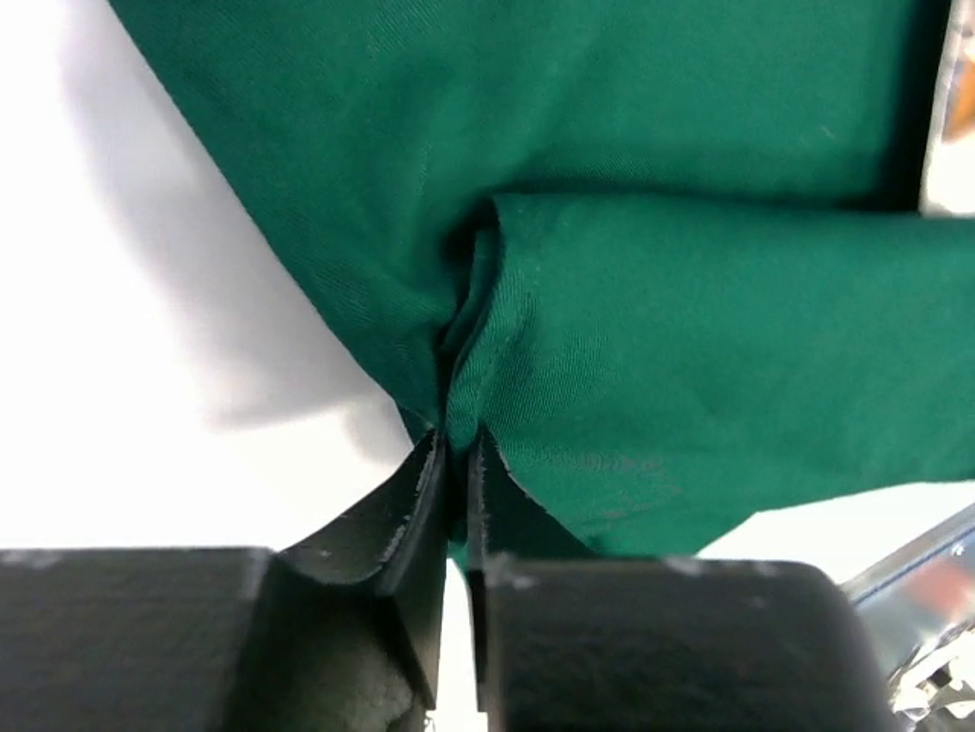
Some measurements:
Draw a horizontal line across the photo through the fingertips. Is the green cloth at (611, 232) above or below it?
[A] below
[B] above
[B] above
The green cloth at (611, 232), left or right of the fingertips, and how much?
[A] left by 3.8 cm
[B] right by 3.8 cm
[B] right by 3.8 cm
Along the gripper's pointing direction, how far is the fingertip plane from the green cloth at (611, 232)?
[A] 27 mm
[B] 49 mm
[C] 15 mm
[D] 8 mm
[B] 49 mm
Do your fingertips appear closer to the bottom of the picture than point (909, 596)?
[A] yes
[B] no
[B] no
